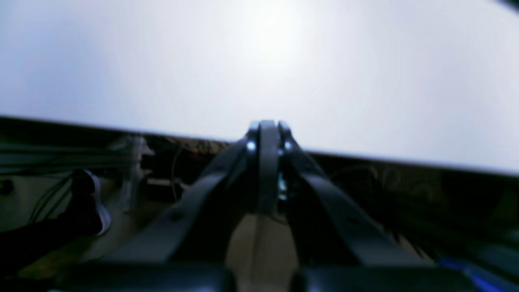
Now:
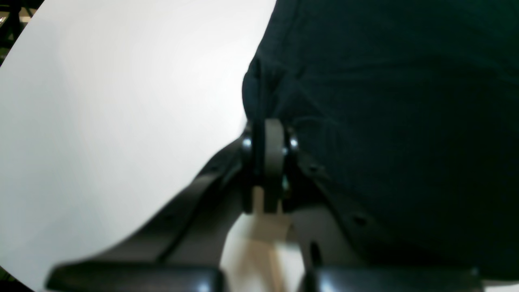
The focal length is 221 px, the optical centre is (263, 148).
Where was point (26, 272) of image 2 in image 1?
[48, 112]
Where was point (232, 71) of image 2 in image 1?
out of view
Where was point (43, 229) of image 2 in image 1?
[51, 77]
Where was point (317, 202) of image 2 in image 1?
on the gripper
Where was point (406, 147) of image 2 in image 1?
out of view
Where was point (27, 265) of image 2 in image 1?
[47, 107]
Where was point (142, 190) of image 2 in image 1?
[132, 26]
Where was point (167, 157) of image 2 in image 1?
out of view
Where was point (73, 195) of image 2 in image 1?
[69, 43]
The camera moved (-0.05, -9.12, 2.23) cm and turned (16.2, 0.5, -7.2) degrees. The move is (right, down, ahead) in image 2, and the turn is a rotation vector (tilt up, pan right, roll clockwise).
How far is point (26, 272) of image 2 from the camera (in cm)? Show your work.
In image 1: (48, 112)
Lens distortion: too large to triangulate
Depth by eye ≈ 15.7 cm
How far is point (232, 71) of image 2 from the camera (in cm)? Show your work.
In image 1: out of view, so can't triangulate
Depth by eye ≈ 21.1 cm
